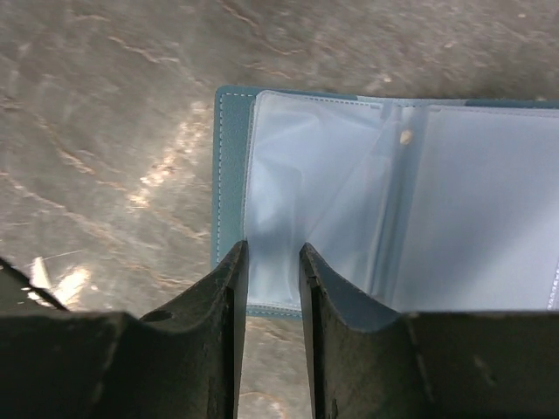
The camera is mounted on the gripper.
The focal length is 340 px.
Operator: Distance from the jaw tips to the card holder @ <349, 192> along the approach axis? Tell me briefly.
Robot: Around 18 mm to go.
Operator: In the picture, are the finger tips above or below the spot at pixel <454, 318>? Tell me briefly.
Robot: The finger tips appear above the spot at pixel <454, 318> in the picture.
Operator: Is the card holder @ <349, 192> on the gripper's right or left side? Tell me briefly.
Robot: Right for the card holder @ <349, 192>.
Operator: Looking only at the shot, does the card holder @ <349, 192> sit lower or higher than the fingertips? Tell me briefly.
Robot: In the shot, the card holder @ <349, 192> appears higher than the fingertips.
